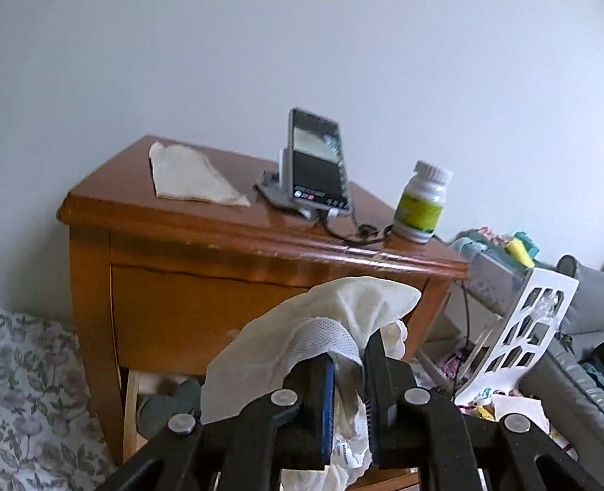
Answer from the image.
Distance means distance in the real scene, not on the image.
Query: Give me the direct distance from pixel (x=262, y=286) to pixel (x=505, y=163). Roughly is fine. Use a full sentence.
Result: The real-world distance between pixel (x=262, y=286) and pixel (x=505, y=163) is approximately 0.88 meters.
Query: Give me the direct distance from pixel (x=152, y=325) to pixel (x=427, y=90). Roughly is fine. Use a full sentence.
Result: The real-world distance between pixel (x=152, y=325) and pixel (x=427, y=90) is approximately 0.75 meters.
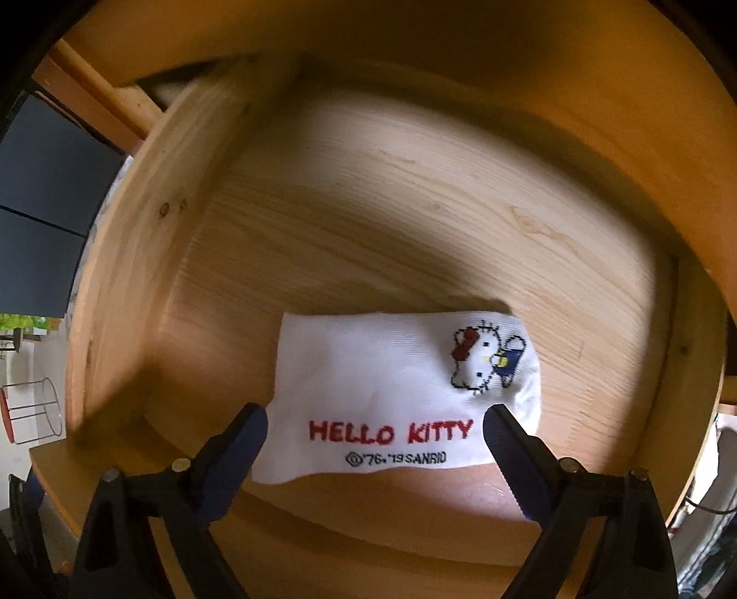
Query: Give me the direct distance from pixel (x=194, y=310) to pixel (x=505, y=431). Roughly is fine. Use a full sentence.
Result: The real-world distance between pixel (x=194, y=310) and pixel (x=505, y=431) is approximately 0.17 meters.
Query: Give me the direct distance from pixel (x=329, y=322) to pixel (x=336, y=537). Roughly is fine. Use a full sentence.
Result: The real-world distance between pixel (x=329, y=322) and pixel (x=336, y=537) is approximately 0.13 meters.
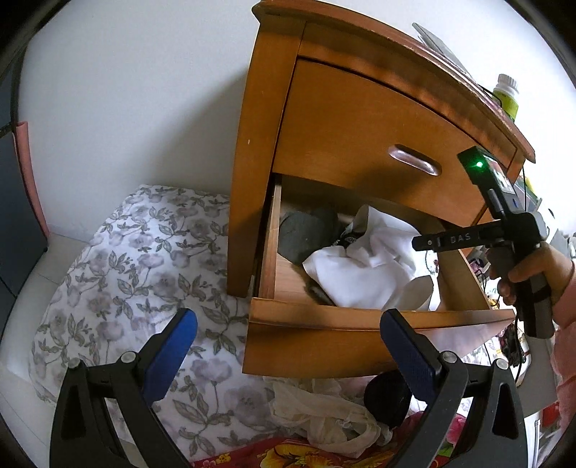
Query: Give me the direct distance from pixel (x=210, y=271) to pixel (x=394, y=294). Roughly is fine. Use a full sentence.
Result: The real-world distance between pixel (x=210, y=271) and pixel (x=394, y=294) is approximately 0.38 meters.
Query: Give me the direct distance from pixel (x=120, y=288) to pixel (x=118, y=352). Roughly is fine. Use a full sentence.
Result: The real-world distance between pixel (x=120, y=288) and pixel (x=118, y=352) is approximately 0.15 meters.
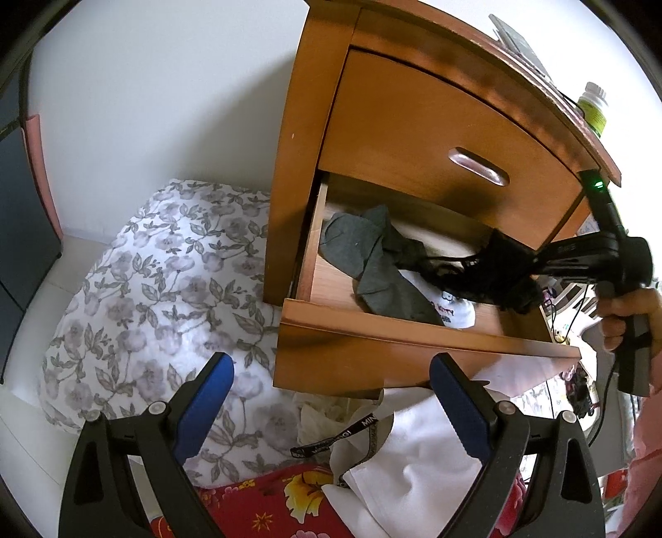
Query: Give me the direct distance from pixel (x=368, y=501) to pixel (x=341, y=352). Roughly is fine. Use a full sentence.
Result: The real-world distance between pixel (x=368, y=501) and pixel (x=341, y=352) is approximately 0.14 meters.
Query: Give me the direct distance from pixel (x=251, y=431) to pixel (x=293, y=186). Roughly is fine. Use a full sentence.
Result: The real-world distance between pixel (x=251, y=431) and pixel (x=293, y=186) is approximately 0.34 meters.
